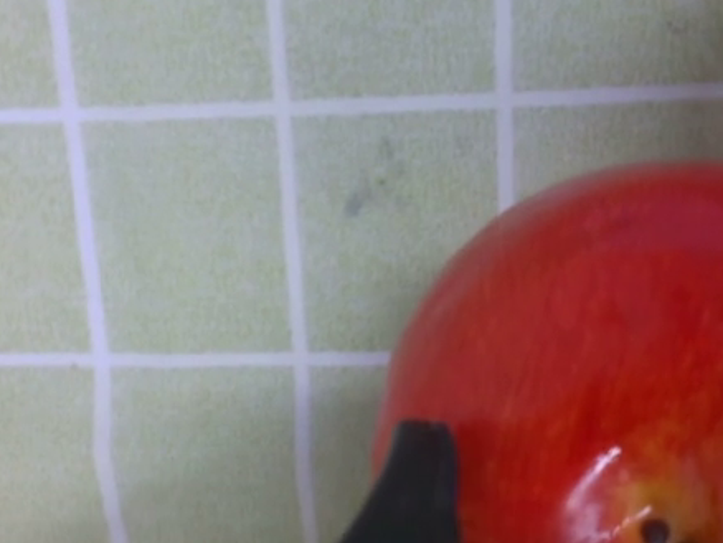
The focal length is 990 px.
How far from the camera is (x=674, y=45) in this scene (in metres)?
0.168

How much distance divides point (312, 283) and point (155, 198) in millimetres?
34

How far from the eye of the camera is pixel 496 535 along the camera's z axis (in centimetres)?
11.2

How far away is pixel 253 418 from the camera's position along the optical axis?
7.86 inches

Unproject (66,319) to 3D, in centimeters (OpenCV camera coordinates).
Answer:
(-5.9, 1.0, 20.3)

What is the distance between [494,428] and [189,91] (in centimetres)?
10.0

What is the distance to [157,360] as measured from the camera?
0.660ft

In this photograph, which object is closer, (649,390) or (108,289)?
(649,390)

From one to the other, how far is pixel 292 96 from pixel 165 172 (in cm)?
2.9

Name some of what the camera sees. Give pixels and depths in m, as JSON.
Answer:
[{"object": "apple", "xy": [672, 424], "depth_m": 0.110}]

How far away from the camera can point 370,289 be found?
188mm

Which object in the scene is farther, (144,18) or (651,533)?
(144,18)

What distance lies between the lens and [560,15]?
0.558 feet

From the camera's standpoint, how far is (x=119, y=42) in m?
0.186

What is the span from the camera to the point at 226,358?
198 millimetres

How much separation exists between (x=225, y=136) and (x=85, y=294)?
44 millimetres

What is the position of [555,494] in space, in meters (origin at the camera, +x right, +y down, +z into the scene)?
(0.022, 0.025, 0.111)

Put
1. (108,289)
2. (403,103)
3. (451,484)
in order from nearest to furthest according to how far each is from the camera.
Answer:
1. (451,484)
2. (403,103)
3. (108,289)
